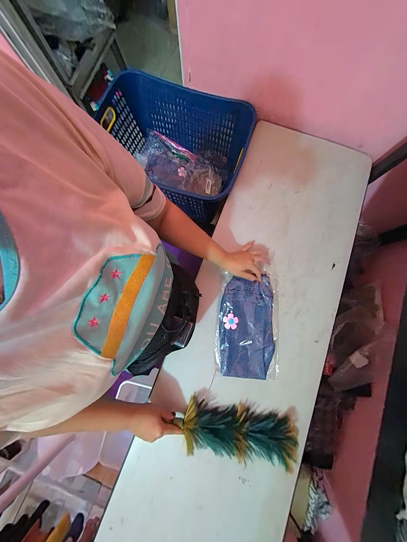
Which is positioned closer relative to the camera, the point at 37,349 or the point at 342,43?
the point at 37,349

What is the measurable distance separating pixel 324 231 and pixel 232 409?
62.7 centimetres

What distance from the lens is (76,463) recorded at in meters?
1.005

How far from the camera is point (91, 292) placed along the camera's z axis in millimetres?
187

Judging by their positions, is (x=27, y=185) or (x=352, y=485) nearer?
(x=27, y=185)

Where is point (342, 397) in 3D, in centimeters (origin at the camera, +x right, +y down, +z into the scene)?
(67.2, 61.3, 83.1)

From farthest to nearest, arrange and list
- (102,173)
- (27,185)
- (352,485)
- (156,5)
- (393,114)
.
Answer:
1. (156,5)
2. (352,485)
3. (393,114)
4. (102,173)
5. (27,185)

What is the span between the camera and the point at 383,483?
69.9cm

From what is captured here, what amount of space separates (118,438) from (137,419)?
93.4 cm

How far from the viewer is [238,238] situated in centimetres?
57.9

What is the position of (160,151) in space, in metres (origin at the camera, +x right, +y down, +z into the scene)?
(-0.203, -0.556, 0.802)

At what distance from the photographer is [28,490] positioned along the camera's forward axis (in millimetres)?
1071

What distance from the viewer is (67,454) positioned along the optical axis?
1024mm

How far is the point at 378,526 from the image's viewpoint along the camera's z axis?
0.649m

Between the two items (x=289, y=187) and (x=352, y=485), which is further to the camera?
(x=352, y=485)

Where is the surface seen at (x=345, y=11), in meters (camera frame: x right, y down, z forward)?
(0.268, -0.491, 0.325)

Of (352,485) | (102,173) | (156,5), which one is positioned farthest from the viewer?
(156,5)

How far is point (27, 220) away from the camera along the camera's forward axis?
0.476ft

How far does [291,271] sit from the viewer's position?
0.552 metres

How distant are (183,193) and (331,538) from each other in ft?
4.868

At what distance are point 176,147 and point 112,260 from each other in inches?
35.96

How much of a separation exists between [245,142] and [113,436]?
171.6cm

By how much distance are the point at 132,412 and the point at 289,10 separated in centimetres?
89.2
